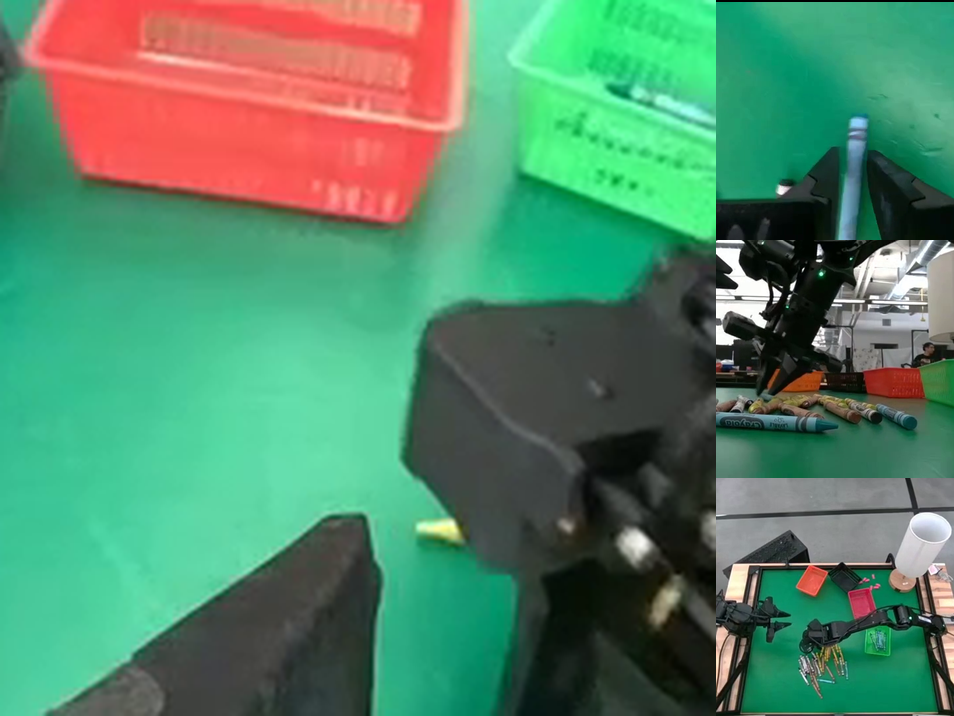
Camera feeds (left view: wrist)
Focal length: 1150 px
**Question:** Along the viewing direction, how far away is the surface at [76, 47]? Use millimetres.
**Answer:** 443 millimetres

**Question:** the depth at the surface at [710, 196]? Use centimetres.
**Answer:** 44.9 centimetres

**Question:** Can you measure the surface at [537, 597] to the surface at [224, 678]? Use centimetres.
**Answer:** 19.6 centimetres

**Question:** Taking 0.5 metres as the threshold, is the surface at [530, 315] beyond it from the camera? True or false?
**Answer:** False

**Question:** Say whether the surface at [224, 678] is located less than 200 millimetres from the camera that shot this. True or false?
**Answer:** True

